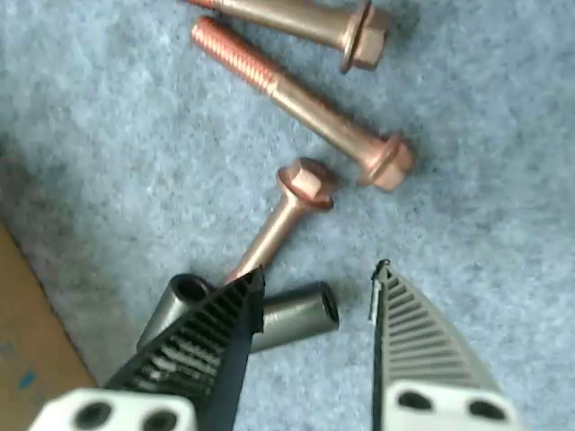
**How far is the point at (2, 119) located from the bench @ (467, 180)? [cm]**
Around 16.1 cm.

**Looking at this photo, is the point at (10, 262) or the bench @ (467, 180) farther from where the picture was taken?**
The point at (10, 262).

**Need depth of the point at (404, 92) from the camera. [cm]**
Around 12.2 cm.

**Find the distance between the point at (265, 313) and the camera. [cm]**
Around 14.3 cm.

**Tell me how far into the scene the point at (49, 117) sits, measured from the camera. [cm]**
Around 14.1 cm.

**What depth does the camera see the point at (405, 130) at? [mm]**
Around 126 mm.

